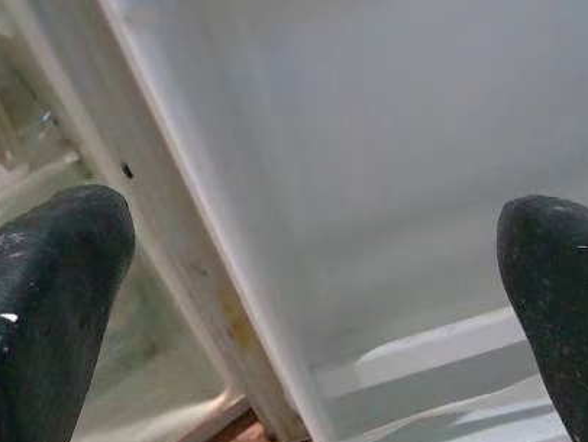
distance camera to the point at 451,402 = 357 millimetres.
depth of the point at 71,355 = 77 millimetres.
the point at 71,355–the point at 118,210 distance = 27 millimetres.
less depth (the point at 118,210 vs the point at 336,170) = The point at 118,210.
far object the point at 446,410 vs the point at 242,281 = The point at 446,410.
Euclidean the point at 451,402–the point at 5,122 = 369 millimetres.
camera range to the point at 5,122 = 429 millimetres.
